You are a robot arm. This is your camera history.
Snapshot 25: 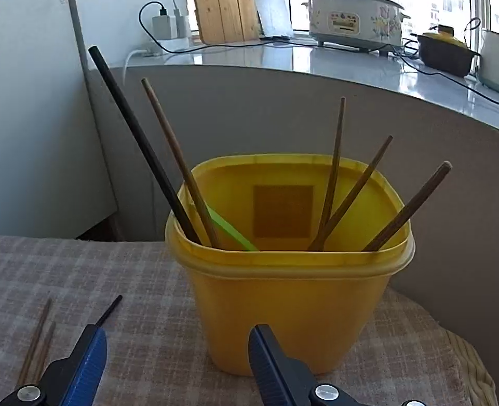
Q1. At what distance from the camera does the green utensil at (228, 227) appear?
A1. Looking through the camera, the green utensil at (228, 227) is about 21.8 cm away.

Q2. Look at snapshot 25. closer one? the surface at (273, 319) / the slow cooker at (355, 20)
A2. Weighing the surface at (273, 319) against the slow cooker at (355, 20) for camera distance, the nearer is the surface at (273, 319).

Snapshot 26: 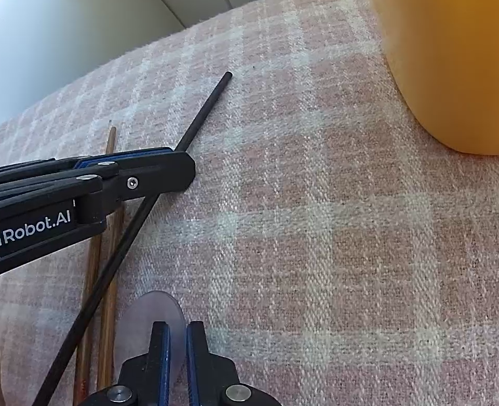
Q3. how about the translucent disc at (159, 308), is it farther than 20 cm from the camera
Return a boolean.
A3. false

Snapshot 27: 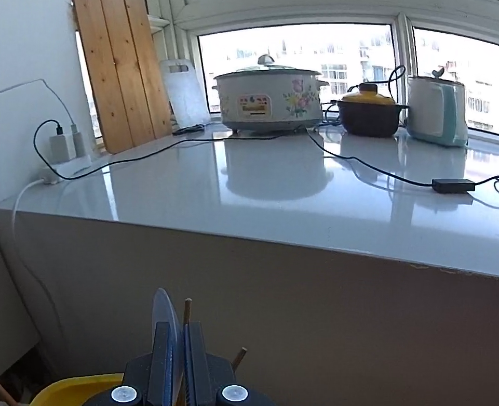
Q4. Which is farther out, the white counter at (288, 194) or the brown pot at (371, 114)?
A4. For the white counter at (288, 194) versus the brown pot at (371, 114), the deeper object is the brown pot.

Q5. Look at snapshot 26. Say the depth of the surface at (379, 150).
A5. The z-distance from the camera to the surface at (379, 150) is 12.4 cm.

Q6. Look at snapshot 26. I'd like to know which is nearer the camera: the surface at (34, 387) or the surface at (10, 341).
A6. Between the surface at (34, 387) and the surface at (10, 341), the lens is nearest to the surface at (34, 387).

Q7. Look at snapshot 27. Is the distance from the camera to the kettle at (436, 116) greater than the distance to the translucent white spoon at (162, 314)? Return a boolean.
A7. true

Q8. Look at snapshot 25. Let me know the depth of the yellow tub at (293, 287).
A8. Seen from the camera, the yellow tub at (293, 287) lies at a depth of 15.7 cm.

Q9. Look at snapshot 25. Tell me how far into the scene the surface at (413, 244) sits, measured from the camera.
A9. The surface at (413, 244) has a depth from the camera of 16.5 cm.

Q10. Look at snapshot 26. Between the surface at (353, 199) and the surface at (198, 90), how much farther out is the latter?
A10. With the surface at (353, 199) set to zero depth, the surface at (198, 90) sits at 6.6 cm.

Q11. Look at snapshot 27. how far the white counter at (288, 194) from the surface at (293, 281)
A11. In the real scene, the white counter at (288, 194) and the surface at (293, 281) are separated by 12.3 cm, point to point.

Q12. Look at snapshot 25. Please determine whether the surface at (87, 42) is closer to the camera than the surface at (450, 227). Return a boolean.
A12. false

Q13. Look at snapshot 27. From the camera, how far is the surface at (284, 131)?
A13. Along the camera's viewing axis, the surface at (284, 131) is 73.7 cm out.

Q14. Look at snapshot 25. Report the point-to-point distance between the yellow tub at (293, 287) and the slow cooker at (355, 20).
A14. The direct distance between the yellow tub at (293, 287) and the slow cooker at (355, 20) works out to 72.3 cm.

